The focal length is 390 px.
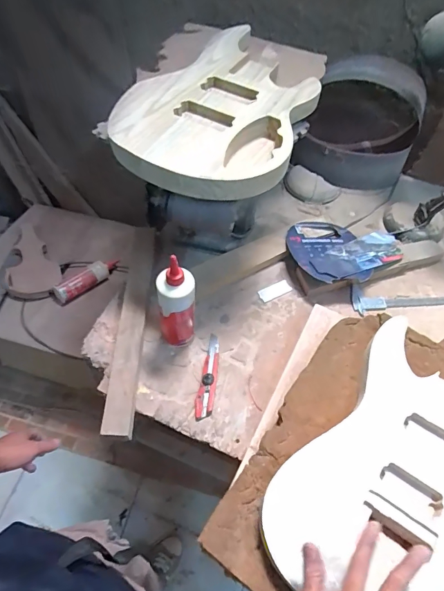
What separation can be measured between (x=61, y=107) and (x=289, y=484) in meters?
1.232

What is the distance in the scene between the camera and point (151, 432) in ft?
3.726

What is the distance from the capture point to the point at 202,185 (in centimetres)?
61.8

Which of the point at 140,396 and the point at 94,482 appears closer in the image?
the point at 140,396

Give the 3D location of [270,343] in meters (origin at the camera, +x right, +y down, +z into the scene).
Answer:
(0.099, 0.103, 0.805)

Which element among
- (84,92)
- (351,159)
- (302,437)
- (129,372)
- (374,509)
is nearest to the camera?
(374,509)

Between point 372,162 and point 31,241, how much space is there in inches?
42.58

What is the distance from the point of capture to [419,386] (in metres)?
0.609

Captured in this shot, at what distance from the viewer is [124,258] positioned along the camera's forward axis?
133.8 cm

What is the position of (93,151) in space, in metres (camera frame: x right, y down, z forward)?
(-0.436, -0.479, 1.327)

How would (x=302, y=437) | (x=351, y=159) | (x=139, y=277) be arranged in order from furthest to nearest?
(x=351, y=159)
(x=139, y=277)
(x=302, y=437)

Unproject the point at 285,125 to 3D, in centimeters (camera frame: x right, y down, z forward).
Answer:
(10.7, -28.7, 68.3)

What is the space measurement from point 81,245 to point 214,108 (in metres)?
0.819

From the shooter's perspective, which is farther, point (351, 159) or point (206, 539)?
point (351, 159)

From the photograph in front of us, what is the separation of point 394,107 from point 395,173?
18.7 cm

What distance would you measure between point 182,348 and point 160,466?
71.1 centimetres

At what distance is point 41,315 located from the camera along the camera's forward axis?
123.9 centimetres

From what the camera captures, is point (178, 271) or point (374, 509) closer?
point (374, 509)

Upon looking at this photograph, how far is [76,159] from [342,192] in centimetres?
90.2

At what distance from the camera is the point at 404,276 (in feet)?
3.030

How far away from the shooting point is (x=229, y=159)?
662 mm

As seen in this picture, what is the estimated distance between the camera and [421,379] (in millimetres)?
616

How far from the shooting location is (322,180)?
106.5cm
